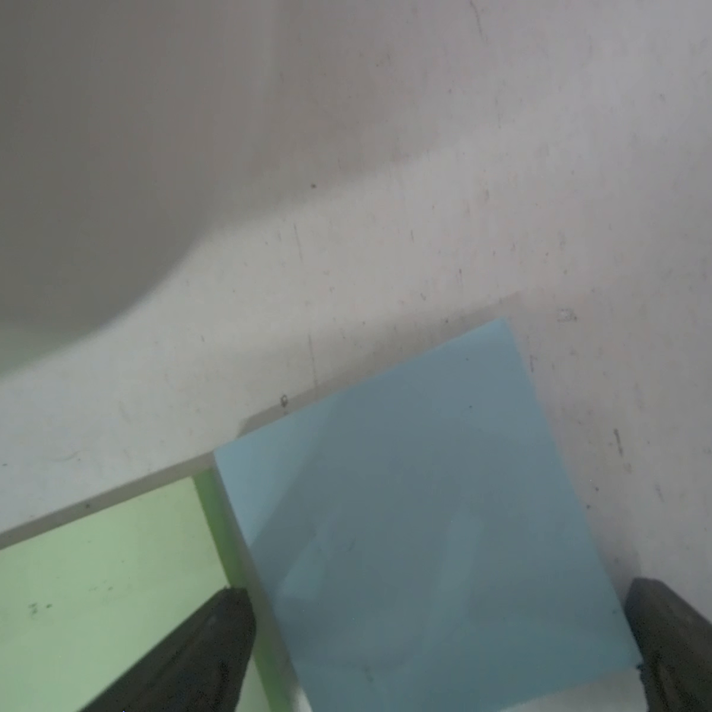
Prompt: Seen from my wrist camera, is the green sticky note located at <75, 617> above or below my line, and how far?
Response: Down by 0.5 inches.

Prompt: the move, not forward, that aims the claw at the blue sticky note located at <419, 507>?
A. left by 0.1 inches, up by 0.8 inches
B. left by 0.1 inches, down by 0.8 inches
Response: A

Prompt: sideways offset the green sticky note located at <75, 617> vs gripper
A. right by 3.6 inches
B. left by 3.6 inches
Response: B

